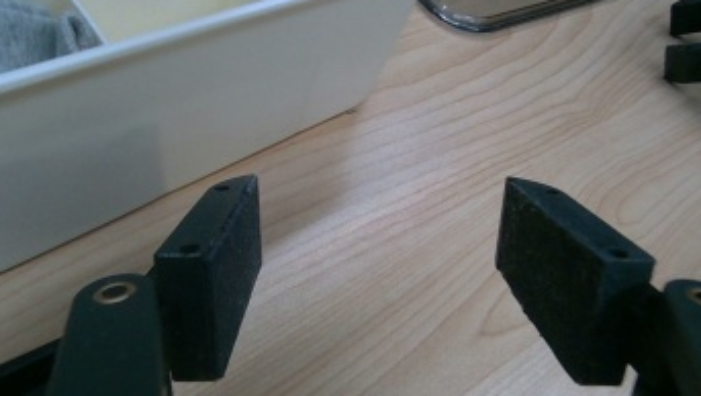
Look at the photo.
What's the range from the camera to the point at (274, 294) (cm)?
15.3cm.

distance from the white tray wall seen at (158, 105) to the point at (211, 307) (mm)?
66mm.

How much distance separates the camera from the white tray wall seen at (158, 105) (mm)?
113mm.

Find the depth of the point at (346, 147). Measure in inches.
7.6in.

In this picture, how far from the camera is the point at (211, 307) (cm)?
7.0cm.

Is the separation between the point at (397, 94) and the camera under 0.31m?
Yep.

